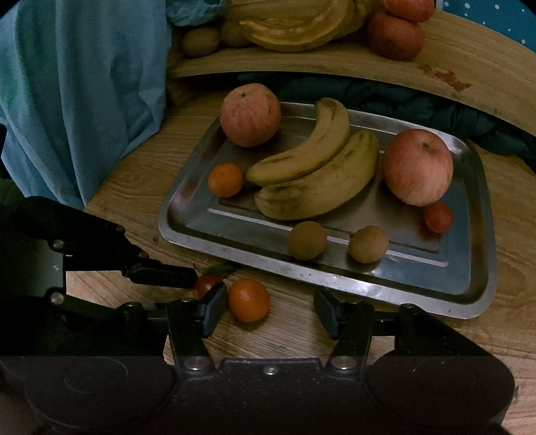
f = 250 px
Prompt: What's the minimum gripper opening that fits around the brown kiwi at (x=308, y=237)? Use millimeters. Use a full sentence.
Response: The brown kiwi at (x=308, y=237) has a width of 28mm.

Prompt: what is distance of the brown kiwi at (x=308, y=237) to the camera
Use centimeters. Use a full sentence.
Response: Seen from the camera, the brown kiwi at (x=308, y=237) lies at a depth of 17cm.

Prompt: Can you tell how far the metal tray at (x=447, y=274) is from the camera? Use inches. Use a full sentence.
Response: The distance from the camera to the metal tray at (x=447, y=274) is 6in.

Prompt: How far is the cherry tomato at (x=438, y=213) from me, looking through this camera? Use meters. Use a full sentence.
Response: The estimated depth of the cherry tomato at (x=438, y=213) from the camera is 0.16m.

